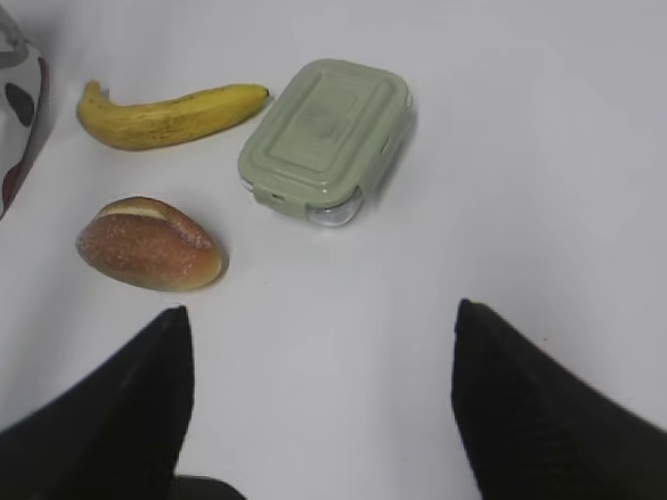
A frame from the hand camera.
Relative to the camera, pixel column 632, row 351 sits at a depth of 36 centimeters.
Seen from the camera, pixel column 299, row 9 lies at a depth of 59 centimeters.
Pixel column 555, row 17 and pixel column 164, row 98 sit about 38 centimeters from each other.
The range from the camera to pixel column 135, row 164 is 51 centimeters.
